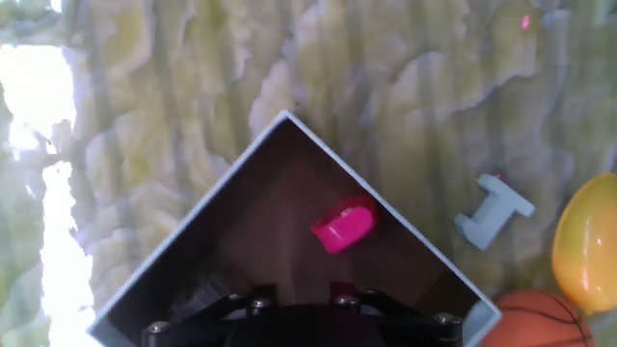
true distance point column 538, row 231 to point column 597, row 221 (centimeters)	4
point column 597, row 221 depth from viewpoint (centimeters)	26
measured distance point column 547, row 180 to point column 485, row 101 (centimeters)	7
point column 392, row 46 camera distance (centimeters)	27
